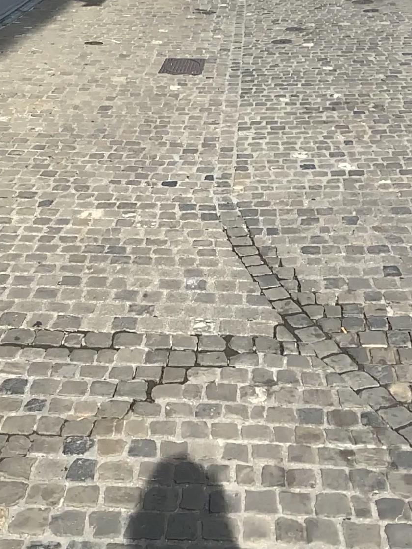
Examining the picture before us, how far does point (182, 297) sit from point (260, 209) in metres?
0.95

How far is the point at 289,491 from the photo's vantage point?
2.23 m

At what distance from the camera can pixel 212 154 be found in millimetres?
4680

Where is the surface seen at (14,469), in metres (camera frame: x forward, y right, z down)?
(2.27, -0.54, 0.55)

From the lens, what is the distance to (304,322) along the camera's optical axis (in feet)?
9.93

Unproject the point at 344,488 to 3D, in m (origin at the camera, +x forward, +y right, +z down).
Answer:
(2.24, 0.39, 0.60)

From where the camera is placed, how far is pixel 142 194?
163 inches

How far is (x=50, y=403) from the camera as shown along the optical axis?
256cm

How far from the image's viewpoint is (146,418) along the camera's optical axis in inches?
98.7

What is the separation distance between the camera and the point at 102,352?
9.31 ft

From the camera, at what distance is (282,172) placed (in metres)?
4.41

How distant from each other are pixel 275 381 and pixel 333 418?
0.26 metres

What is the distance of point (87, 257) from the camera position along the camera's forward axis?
11.5ft

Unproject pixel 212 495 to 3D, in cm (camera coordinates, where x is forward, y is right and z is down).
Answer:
(221, 2, 61)

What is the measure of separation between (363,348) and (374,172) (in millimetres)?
1785
